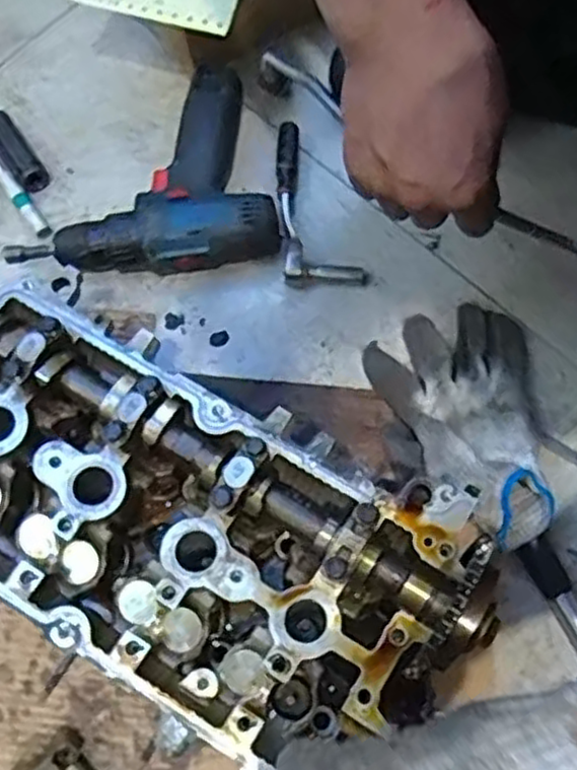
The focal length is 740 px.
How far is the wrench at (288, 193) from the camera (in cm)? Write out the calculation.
Edge pixels: (284, 122), (363, 286)
Actual size across the line of sight: about 15.5 cm
Apparent size = sqrt((363 - 284)^2 + (286 - 122)^2) = 182 px
Distance from the camera = focal length * actual size / apparent size = 740 * 15.5 / 182 = 63.0 cm
